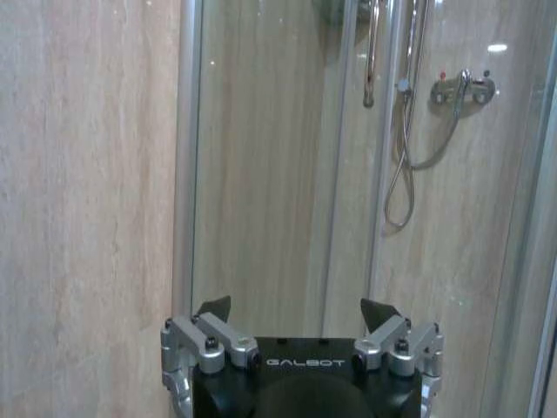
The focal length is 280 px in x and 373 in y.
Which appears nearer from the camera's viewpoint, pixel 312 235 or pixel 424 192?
pixel 424 192

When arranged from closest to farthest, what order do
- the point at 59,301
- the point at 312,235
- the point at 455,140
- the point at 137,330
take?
the point at 59,301 < the point at 137,330 < the point at 455,140 < the point at 312,235

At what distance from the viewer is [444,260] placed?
0.842 m

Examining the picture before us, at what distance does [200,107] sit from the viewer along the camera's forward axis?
0.500 m

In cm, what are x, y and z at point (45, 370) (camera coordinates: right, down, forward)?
(-31.0, 15.5, 38.0)

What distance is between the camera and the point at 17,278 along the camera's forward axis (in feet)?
1.130

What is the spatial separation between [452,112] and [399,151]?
16.3 cm

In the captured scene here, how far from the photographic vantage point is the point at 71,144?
0.372 meters

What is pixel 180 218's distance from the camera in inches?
19.79

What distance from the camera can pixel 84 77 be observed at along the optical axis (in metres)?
0.376

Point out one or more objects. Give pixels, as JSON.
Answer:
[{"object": "shower glass", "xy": [271, 157]}]

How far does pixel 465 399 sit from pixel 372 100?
2.611 ft

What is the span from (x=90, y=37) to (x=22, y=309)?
270 millimetres

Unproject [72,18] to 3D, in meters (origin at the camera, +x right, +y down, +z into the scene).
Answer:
(-0.260, -0.183, 0.358)

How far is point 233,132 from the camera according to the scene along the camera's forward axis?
0.577 m

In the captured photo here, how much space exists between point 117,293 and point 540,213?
979mm

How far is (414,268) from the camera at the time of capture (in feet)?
2.880

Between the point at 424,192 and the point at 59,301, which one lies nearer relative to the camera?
the point at 59,301
